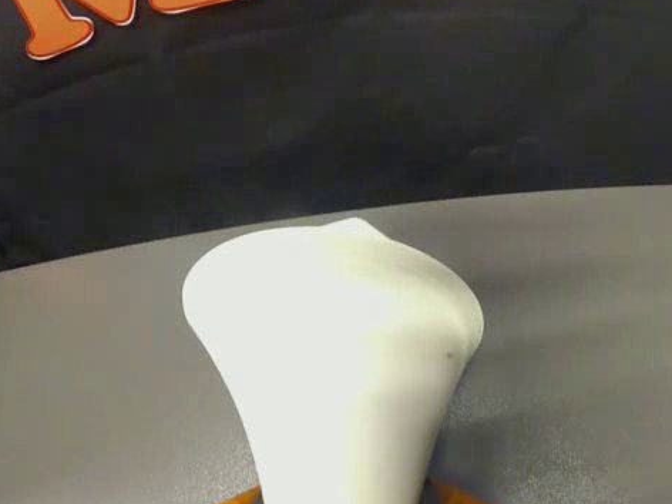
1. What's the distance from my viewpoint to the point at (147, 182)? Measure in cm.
82.0 cm
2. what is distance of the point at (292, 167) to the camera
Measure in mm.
815 mm
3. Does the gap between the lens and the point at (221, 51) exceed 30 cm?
yep
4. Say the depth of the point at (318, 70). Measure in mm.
672 mm
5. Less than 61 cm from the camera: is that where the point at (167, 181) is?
nope
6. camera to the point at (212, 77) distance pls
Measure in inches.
26.1 in
